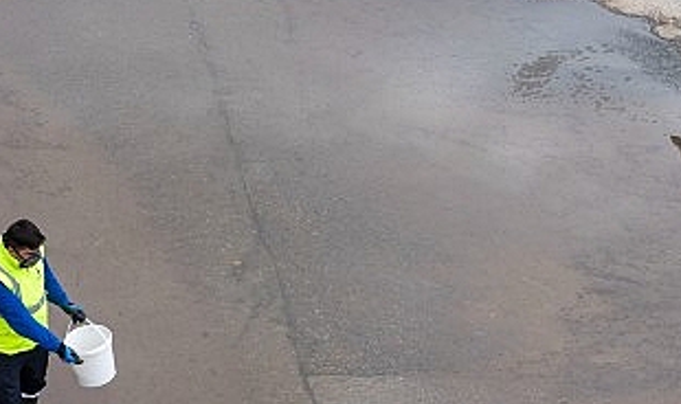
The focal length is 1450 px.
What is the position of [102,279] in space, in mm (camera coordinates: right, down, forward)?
(-1556, 510, 9521)

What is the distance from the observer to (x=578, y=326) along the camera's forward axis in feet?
30.9

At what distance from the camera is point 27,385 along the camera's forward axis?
7561mm

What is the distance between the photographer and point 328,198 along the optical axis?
10708 millimetres

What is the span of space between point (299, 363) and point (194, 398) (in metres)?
0.72

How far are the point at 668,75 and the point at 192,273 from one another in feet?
18.7

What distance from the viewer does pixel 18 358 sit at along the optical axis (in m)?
7.27

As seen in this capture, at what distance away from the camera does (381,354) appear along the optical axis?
897 cm

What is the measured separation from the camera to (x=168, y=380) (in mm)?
8596

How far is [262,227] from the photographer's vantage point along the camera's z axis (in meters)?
10.3

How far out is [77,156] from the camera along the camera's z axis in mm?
11051

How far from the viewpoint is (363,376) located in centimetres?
876

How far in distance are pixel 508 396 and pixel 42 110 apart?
497cm

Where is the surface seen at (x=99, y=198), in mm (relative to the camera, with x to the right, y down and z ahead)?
(-1731, -23, 10502)

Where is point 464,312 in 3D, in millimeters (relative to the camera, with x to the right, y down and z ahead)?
(811, 725, 9477)
